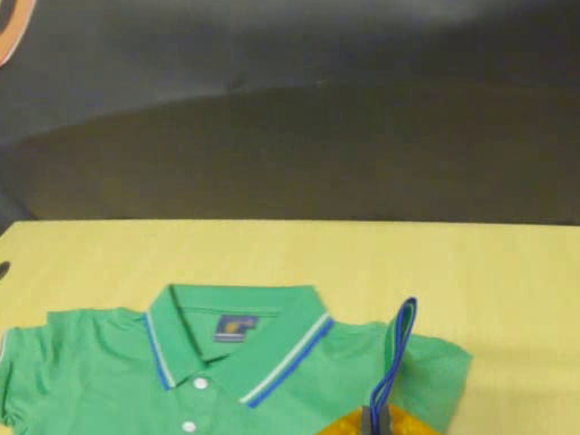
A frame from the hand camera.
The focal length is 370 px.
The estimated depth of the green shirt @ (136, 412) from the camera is 9.2in.
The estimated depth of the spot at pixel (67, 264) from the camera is 17.7in.
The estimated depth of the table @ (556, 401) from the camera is 6.8in.
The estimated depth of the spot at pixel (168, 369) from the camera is 10.5in.
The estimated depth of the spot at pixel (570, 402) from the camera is 6.6in.
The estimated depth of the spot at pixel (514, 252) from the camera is 12.6in.
